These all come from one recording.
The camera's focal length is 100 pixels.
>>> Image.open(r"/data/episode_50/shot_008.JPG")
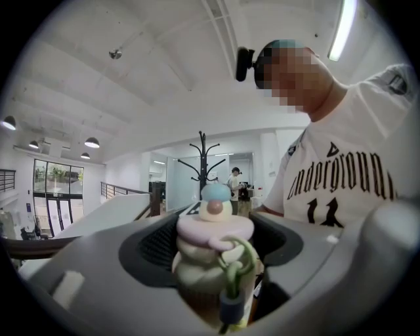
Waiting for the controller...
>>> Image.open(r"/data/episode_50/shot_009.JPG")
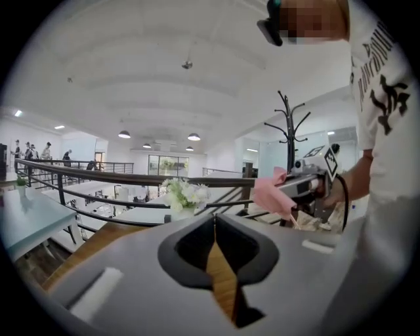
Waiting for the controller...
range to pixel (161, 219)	2.0 m
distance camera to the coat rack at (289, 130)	0.6 m
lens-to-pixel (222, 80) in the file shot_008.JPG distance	1.9 m
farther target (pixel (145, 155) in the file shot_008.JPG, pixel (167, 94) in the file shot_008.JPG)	pixel (145, 155) in the file shot_008.JPG
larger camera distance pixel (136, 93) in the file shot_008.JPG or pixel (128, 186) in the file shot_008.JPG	pixel (128, 186) in the file shot_008.JPG
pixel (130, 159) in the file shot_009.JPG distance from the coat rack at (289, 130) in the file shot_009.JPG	8.4 m
